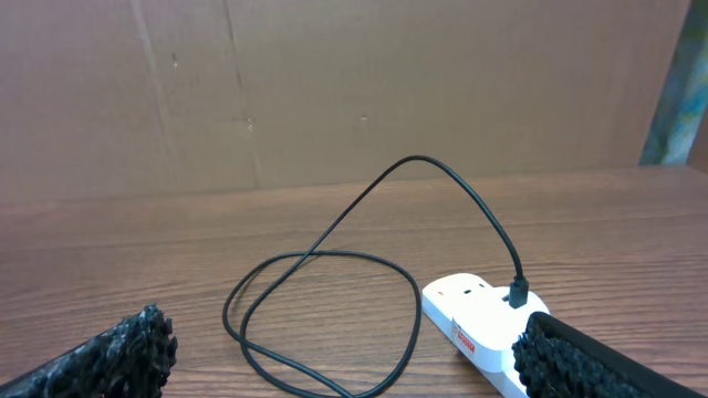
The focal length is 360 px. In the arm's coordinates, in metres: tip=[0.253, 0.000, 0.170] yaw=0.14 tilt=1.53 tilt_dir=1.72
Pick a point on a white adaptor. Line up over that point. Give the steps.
White adaptor: at (468, 309)
Spot straight below the gripper: below the image
Offset right in the image ≈ 0.076 m
Offset up in the image ≈ 0.130 m
Image right, in the arm's axes = (cos(yaw), sin(yaw)) = (cos(0.14), sin(0.14)) = (0.990, 0.140)
Image up, in the arm's axes = (-sin(yaw), cos(yaw)) = (-0.140, 0.990)
Move = offset right · image right + offset up · image up = 0.076 · (0.990, 0.140) + 0.130 · (-0.140, 0.990) = (0.057, 0.139) m
New position = tip + move = (0.253, 0.000) + (0.057, 0.139) = (0.310, 0.139) m
Length of the move = √(0.057² + 0.139²) = 0.150 m
Lined up already (within 0.02 m)? 0.150 ≥ 0.02, so no
